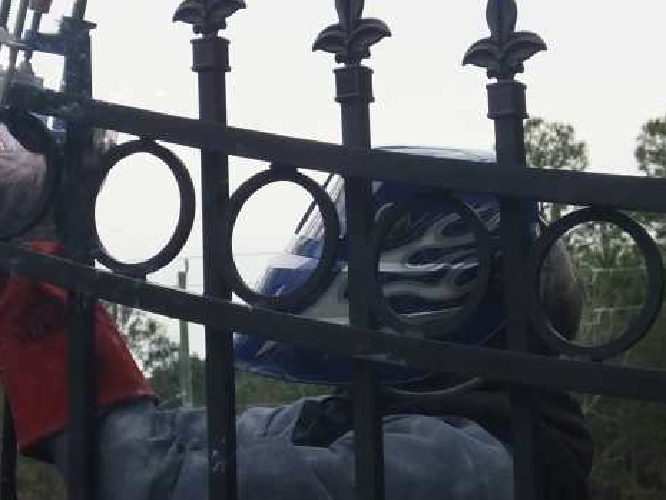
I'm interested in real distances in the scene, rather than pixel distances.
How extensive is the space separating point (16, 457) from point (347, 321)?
1.86 ft

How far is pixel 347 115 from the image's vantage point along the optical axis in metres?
1.86

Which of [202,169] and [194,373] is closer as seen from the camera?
[202,169]

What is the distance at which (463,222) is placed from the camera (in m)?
2.02

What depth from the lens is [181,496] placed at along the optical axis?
1951 millimetres

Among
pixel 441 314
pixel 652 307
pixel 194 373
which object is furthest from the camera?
pixel 194 373

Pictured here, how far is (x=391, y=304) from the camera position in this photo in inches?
80.6

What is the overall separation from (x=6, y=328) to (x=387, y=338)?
1.79ft

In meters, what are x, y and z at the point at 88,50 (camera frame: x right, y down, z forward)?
(-0.31, -0.26, 2.00)

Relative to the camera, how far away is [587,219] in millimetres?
1738

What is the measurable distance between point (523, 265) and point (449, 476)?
1.11 ft

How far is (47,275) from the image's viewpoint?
1.97 m

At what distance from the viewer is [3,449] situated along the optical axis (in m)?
2.15

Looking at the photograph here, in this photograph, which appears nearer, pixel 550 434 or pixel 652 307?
pixel 652 307

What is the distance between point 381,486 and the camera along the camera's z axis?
1.81 metres

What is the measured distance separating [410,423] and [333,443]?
11cm

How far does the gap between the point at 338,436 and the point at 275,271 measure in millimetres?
248

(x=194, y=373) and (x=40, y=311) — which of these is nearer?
(x=40, y=311)

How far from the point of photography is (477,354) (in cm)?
176

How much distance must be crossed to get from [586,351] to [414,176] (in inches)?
10.9

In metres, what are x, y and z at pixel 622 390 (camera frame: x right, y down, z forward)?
(0.31, 0.15, 1.69)

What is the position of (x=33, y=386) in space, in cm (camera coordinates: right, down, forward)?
(-39, 18, 203)

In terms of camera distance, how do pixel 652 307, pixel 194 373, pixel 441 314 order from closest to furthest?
pixel 652 307 < pixel 441 314 < pixel 194 373
